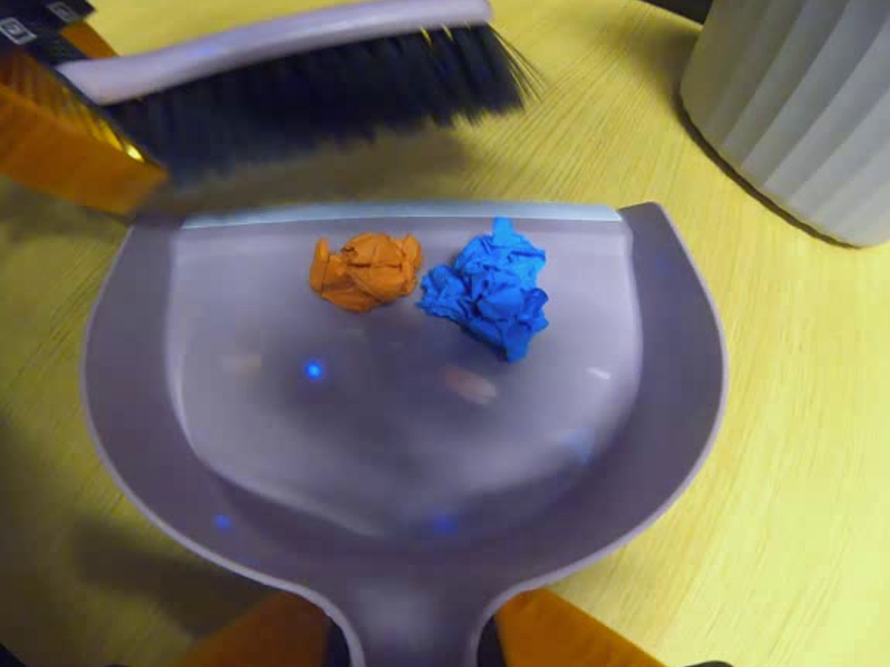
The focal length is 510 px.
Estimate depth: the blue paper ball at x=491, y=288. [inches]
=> I'd say 6.5 inches.
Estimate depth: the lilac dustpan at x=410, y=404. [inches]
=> I'd say 6.5 inches.
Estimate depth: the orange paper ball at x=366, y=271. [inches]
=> I'd say 6.5 inches.
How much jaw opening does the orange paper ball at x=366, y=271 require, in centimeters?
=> About 3.8 centimeters, judging by the image.
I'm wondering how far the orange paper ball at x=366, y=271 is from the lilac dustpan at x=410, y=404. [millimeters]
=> Approximately 52 millimeters.
